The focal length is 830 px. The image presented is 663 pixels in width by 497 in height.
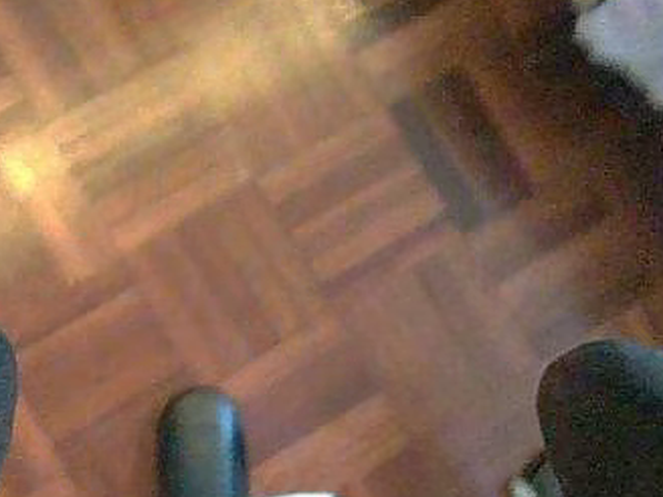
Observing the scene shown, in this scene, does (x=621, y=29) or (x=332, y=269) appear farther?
(x=332, y=269)

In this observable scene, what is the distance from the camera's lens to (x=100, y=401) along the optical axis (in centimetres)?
62.5

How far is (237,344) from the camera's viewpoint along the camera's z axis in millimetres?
653

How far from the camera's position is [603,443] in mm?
92

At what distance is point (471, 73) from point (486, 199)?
105 millimetres

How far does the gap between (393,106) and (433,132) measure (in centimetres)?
4.0

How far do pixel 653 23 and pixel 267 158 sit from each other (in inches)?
11.20

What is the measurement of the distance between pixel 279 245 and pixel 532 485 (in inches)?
11.26

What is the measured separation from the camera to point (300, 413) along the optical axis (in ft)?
2.151

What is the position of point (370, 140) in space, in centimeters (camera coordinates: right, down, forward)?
(3.1, -8.7, 69.1)

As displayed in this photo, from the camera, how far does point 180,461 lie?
1.975 feet

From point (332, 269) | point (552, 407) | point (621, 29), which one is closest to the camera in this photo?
point (552, 407)

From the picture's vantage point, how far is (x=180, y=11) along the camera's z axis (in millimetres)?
676

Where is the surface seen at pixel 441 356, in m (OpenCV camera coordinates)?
(0.089, 0.090, 0.684)

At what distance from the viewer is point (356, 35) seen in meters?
0.701

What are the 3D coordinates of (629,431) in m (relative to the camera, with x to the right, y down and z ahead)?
(0.031, 0.019, 0.088)

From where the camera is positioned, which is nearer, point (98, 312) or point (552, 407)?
point (552, 407)

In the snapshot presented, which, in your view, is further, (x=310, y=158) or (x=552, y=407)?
(x=310, y=158)

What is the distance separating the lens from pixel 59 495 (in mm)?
609

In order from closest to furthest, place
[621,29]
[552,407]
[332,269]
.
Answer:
1. [552,407]
2. [621,29]
3. [332,269]

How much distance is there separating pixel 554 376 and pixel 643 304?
661mm

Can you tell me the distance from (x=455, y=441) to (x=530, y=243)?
0.175 metres

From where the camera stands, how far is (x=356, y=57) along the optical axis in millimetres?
699
